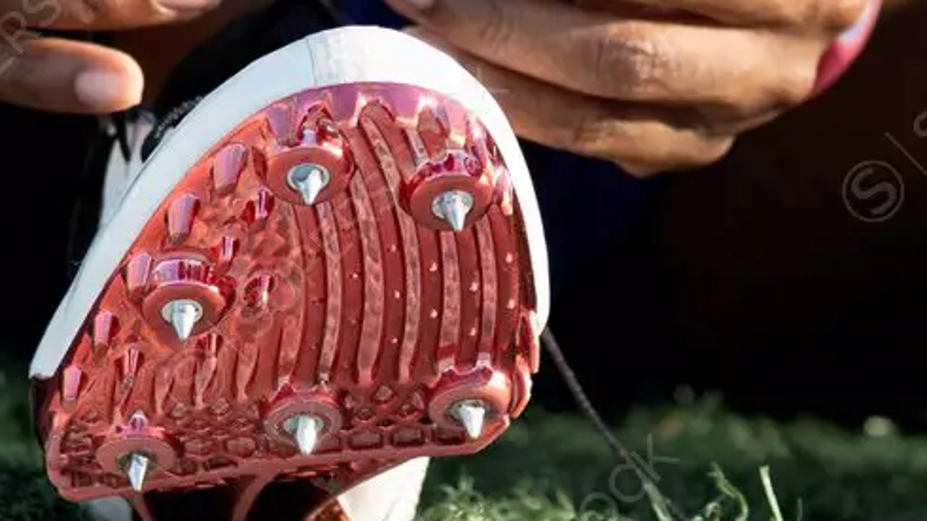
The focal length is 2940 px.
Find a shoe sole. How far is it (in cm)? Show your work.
Pixel: (301, 285)
Endpoints: (50, 472), (507, 133)
Size in the image = sqrt((507 - 50)^2 + (472 - 133)^2) = 569 px
True size ≈ 10.5 cm
Depth = focal length * true size / size in the image = 2940 * 10.5 / 569 = 54.3 cm
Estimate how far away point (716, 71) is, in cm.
60.3
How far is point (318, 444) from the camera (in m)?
0.56
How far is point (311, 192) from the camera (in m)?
0.53
